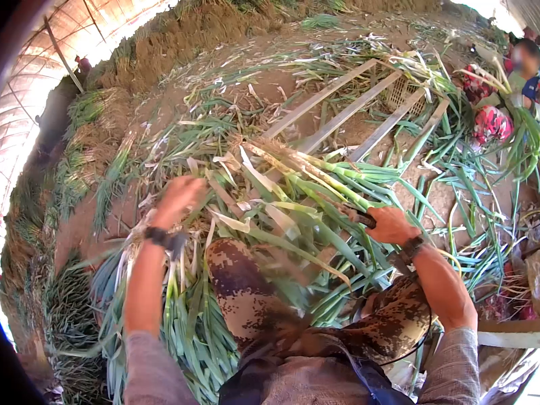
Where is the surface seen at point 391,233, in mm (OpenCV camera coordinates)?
(270, 71, 403)

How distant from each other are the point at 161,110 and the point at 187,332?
6.273 ft

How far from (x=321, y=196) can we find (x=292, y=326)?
0.406 m

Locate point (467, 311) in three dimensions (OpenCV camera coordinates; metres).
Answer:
(0.335, 0.192, 0.195)

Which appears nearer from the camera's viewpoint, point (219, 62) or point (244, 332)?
point (244, 332)

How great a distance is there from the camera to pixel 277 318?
505 mm

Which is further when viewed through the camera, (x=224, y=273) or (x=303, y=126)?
(x=303, y=126)

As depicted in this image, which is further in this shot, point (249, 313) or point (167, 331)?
point (167, 331)

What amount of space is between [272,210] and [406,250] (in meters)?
0.451

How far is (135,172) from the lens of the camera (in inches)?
55.71

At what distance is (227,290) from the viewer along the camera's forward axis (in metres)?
0.457

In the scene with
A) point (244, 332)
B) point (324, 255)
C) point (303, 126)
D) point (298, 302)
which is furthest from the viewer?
point (303, 126)

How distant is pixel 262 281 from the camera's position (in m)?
0.508

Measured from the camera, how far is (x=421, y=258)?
0.327 m

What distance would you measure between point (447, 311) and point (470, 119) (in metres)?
1.406

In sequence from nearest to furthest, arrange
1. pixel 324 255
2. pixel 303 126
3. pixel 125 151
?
pixel 324 255 < pixel 303 126 < pixel 125 151

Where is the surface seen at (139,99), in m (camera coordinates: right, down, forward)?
(-1.591, -1.207, 1.888)

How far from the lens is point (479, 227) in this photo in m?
0.691

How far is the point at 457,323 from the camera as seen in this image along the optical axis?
191 mm

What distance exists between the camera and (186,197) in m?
0.423

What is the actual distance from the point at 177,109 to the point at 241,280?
1651mm

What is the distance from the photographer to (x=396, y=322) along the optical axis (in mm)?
337

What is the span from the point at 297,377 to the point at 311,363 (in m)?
0.051
